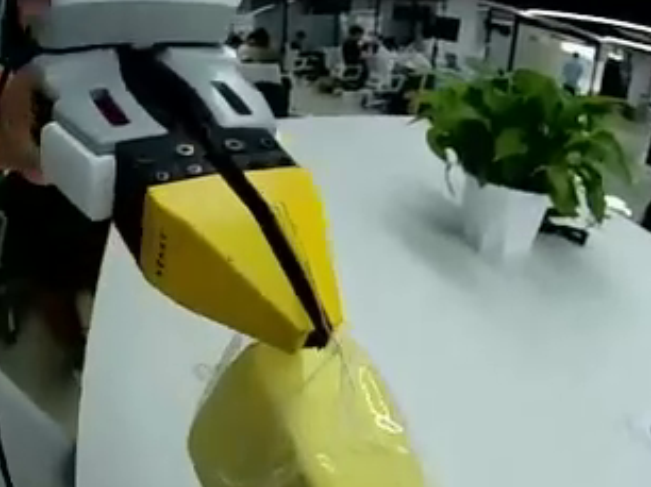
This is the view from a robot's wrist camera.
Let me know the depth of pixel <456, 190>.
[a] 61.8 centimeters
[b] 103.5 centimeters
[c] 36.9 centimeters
[b]
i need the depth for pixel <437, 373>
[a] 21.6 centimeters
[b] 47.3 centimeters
[b]
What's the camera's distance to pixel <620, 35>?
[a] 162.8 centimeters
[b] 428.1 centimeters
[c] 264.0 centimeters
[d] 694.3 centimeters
[b]
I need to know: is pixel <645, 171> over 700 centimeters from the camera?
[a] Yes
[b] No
[b]
